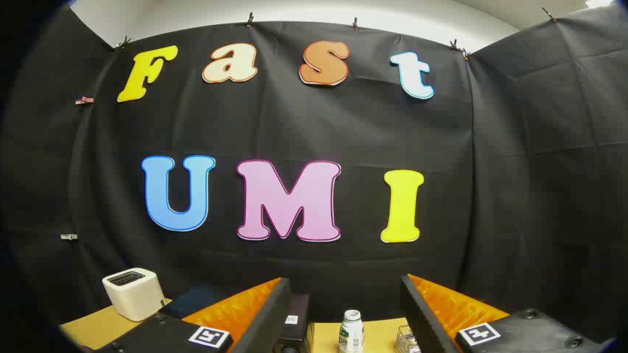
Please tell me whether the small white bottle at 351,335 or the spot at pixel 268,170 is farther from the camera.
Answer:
The spot at pixel 268,170
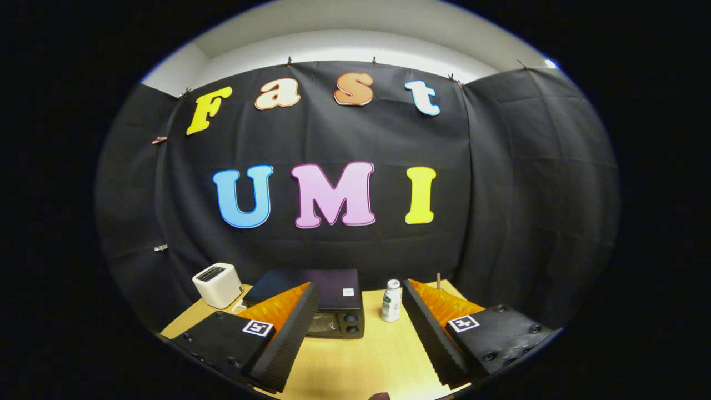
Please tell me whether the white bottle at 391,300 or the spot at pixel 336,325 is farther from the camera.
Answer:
The white bottle at 391,300
